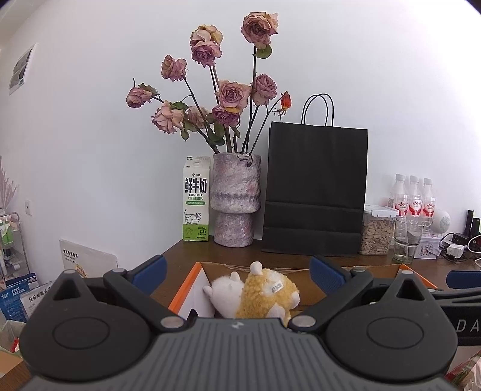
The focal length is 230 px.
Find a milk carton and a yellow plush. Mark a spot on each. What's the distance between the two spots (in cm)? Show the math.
Milk carton: pixel (196, 168), depth ≈ 59.4 cm
Yellow plush: pixel (268, 295), depth ≈ 19.6 cm
Difference in the image plane ≈ 22.5 cm
Depth difference = 59.4 − 19.6 = 39.8 cm
Total distance = √(difference in the image plane² + depth difference²) = √(22.5² + 39.8²) = 45.7 cm
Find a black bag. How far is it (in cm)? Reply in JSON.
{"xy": [318, 166], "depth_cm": 52.5}
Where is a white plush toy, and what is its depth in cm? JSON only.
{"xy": [224, 294], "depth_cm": 26.5}
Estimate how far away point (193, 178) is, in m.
0.594
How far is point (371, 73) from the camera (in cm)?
54.8
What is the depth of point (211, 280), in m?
0.310
